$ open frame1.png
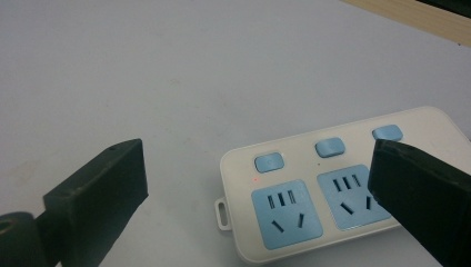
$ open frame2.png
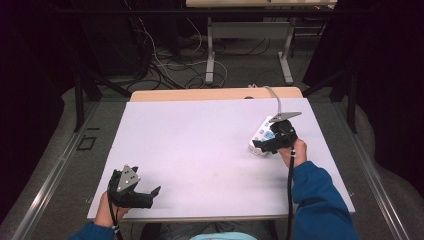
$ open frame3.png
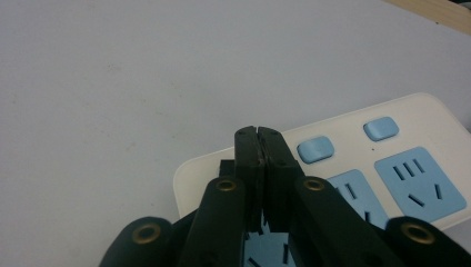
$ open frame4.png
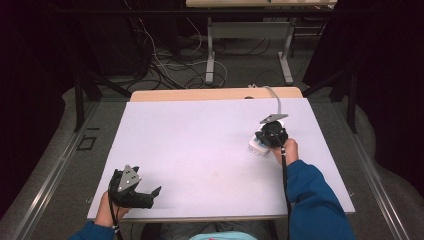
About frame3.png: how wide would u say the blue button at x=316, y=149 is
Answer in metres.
0.012

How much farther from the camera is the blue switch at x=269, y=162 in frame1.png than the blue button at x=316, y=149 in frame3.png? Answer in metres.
0.033

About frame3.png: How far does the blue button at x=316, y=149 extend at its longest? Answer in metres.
0.018

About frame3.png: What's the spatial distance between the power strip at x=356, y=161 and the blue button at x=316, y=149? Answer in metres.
0.022

